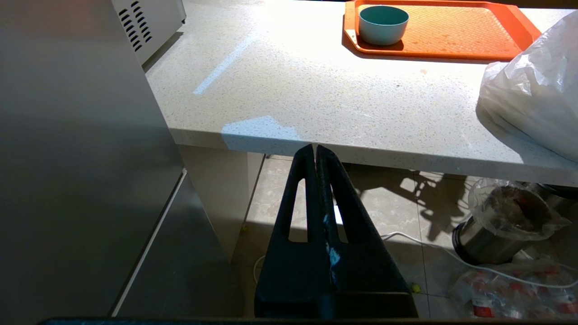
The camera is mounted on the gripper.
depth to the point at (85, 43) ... 0.267 m.
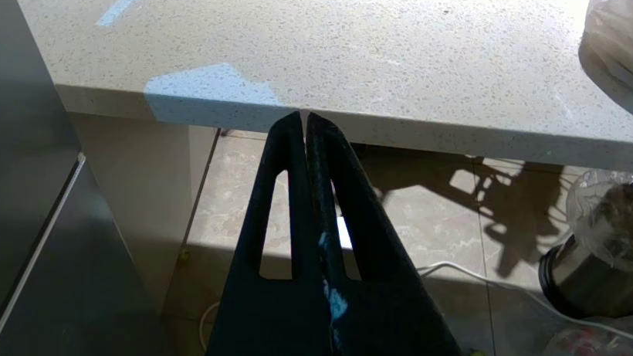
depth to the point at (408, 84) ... 0.435 m.
